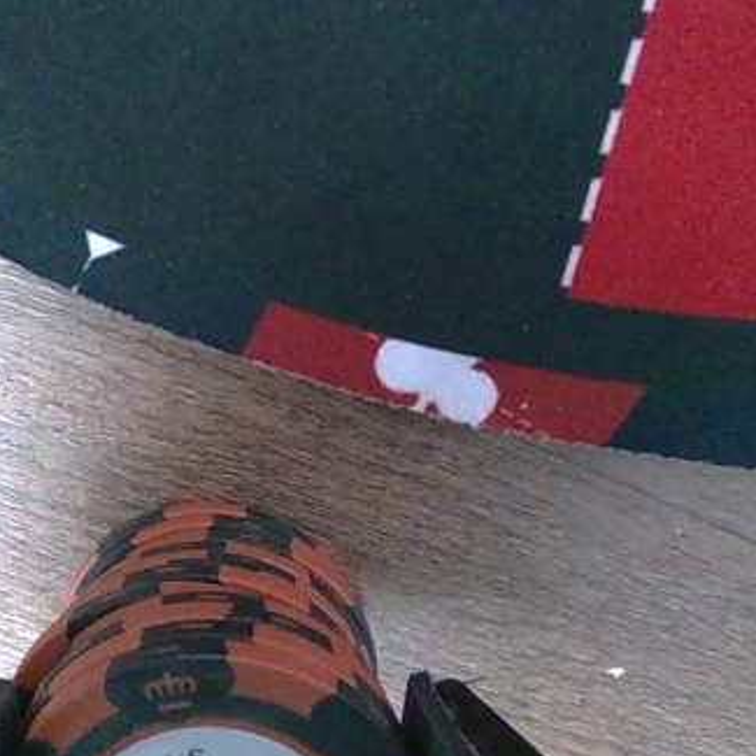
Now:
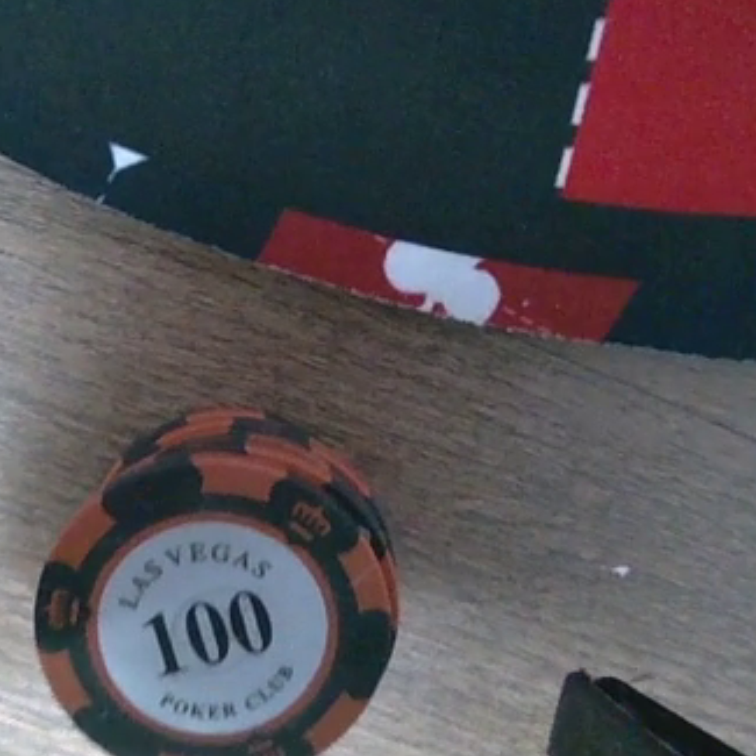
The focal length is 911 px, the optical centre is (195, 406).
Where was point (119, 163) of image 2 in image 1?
[95, 252]
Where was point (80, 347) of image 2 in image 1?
[55, 436]
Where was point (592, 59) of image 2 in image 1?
[605, 152]
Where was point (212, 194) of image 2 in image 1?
[194, 285]
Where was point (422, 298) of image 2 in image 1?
[414, 398]
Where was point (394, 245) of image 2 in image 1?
[386, 343]
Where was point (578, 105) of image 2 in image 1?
[588, 201]
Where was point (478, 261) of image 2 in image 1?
[474, 361]
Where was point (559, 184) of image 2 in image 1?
[565, 283]
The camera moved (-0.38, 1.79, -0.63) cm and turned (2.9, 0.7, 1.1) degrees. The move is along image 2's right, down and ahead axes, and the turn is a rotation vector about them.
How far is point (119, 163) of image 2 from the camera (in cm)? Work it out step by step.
Same point in image 1: (95, 252)
Lens distortion: small
Without the rotation = (95, 252) rotated by (-2.9, -0.7, -1.1) degrees = (82, 301)
Disparity in y = 301 - 163 = 138 px
Pixels from centre = 301 - 406 = -105 px
Depth = (focal length · move down - pixels from centre · move ahead) / disparity = (911 · 1.79 - (-105) · (-0.63)) / 138 = (1630.69 - 66.15) / 138 = 1564.54 / 138 = 11.3 cm
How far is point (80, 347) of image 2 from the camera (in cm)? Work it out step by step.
Same point in image 1: (55, 436)
Lens distortion: small
Without the rotation = (55, 436) rotated by (-2.9, -0.7, -1.1) degrees = (44, 485)
Disparity in y = 485 - 347 = 138 px
Pixels from centre = 485 - 406 = 79 px
Depth = (focal length · move down - pixels from centre · move ahead) / disparity = (911 · 1.79 - 79 · (-0.63)) / 138 = (1630.69 - (-49.77)) / 138 = 1680.46 / 138 = 12.2 cm
